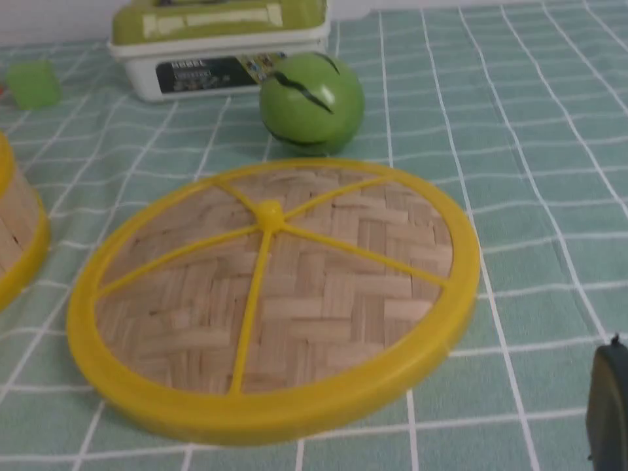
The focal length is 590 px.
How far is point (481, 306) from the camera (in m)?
0.315
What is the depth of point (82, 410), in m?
0.279
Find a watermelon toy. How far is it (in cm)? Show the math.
Position in the image: (313, 92)
Endpoints: (268, 76), (357, 129)
Span in pixels = sqrt((357 - 268)^2 + (129 - 76)^2) = 104 px
Physical span ≈ 7.2 cm
Distance = focal length * physical span / span in pixels = 590 * 7.2 / 104 = 40.8 cm
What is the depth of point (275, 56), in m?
0.534
